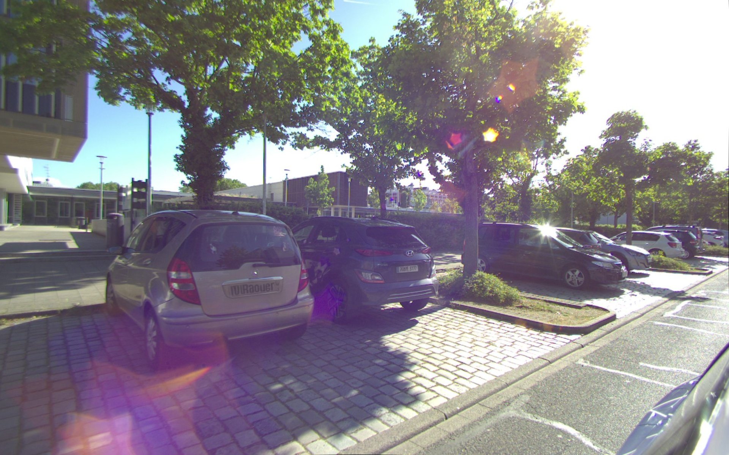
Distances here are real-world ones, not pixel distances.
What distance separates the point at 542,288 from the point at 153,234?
27.1 ft

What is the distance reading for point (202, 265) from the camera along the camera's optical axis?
3645 millimetres

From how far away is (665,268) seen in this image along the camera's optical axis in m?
13.8

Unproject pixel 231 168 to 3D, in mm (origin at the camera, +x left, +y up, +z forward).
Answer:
(4478, 1838, 13125)

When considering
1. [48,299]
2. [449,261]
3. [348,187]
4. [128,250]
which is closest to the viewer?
[128,250]

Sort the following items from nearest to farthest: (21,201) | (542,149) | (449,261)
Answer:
(449,261) → (542,149) → (21,201)

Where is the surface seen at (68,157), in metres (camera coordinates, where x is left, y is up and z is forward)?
(18.22, 3.92, 23.57)

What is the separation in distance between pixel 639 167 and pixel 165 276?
16596 mm

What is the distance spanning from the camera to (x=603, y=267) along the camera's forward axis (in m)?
8.97

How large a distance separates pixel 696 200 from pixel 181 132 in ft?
98.3

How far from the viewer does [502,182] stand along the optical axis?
2869 centimetres

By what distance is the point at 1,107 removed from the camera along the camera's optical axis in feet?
51.1

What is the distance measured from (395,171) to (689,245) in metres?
17.1

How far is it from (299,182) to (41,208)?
32.2 meters

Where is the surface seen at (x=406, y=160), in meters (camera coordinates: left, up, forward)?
(-2.28, 2.96, 18.58)

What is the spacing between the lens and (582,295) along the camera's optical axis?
8234 mm

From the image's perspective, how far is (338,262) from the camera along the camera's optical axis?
5.59 metres

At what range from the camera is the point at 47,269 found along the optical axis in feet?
29.3

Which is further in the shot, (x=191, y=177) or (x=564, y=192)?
(x=564, y=192)

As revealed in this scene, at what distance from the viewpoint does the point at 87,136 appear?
1749cm

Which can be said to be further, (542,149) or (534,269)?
(542,149)

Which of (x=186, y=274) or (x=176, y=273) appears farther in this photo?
(x=176, y=273)

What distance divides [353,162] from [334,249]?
475 inches
